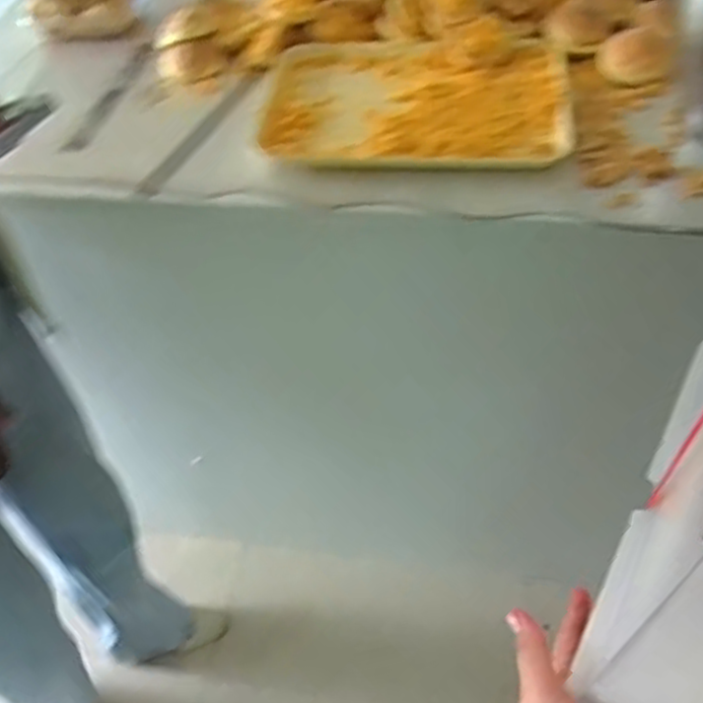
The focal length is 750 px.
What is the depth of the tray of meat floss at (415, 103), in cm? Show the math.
Opposite edges: (263, 103), (572, 103)
Actual size ≈ 38.4 cm
Size in pixels = 572 − 263 = 309 px
Depth = focal length × actual size ÷ size in pixels = 750 × 38.4 ÷ 309 = 93.2 cm
